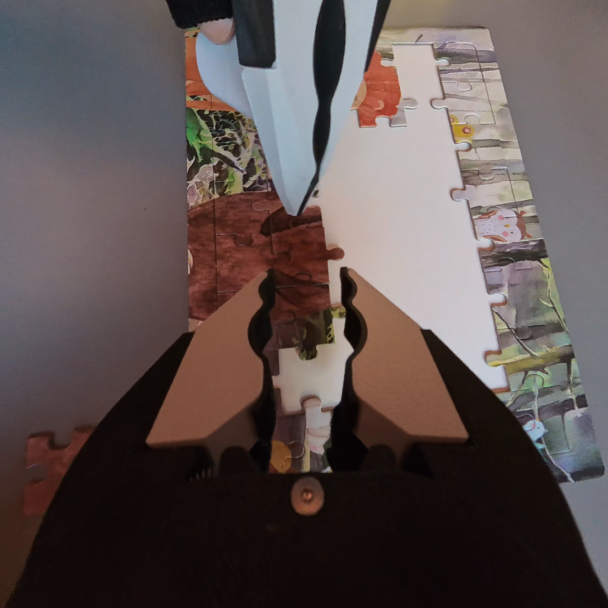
### What distance is the grey table at (81, 177) from the camera at in cm? Digits only.
17.1

### Quick one: the spot at pixel (427, 197) or the spot at pixel (78, 371), which is farther out from the camera?
spot at pixel (427, 197)

### Does the gap between the lens and the puzzle tray at (395, 214) exceed 40cm? Write 1 for yes and 0 for no.
0

### Which is the far one, the spot at pixel (425, 35) or the spot at pixel (45, 288)?
spot at pixel (425, 35)

